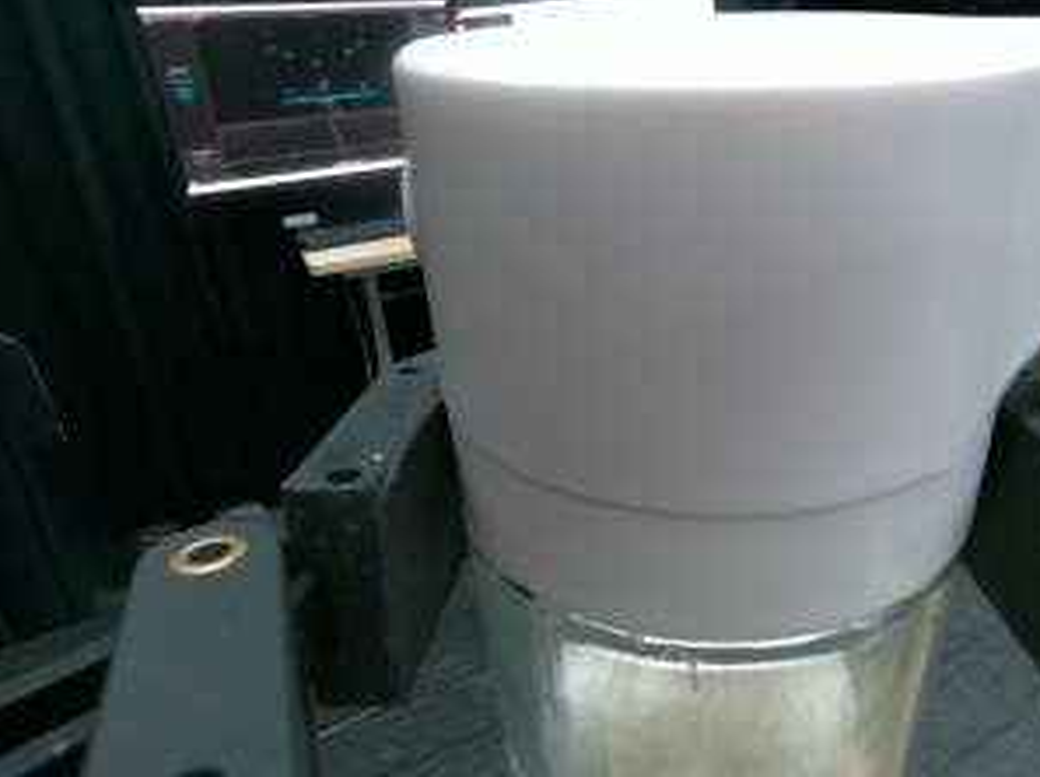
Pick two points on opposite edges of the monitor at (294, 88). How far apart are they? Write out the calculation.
Physical size ≈ 34.9 cm
Opposite edges: (293, 6), (297, 184)
Size in pixels = √((297 - 293)² + (184 - 6)²) = 178 px
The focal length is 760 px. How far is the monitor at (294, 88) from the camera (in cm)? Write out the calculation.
Depth = focal length · physical size / size in pixels = 760 · 34.9 / 178 = 149.0 cm
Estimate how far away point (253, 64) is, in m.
1.485
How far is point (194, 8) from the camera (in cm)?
142.3
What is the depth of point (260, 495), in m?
1.928
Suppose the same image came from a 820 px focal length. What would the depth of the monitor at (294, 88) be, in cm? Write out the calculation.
Depth = focal length · physical size / size in pixels = 820 · 34.9 / 178 = 160.8 cm
